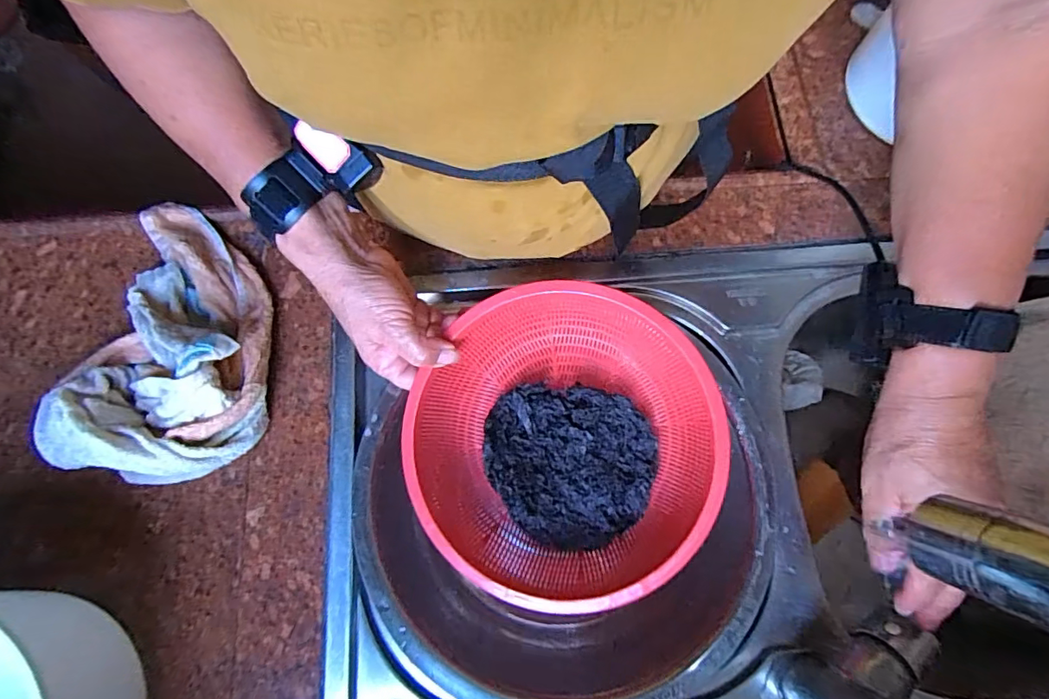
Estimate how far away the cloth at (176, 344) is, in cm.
41.6
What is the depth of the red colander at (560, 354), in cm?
39.5
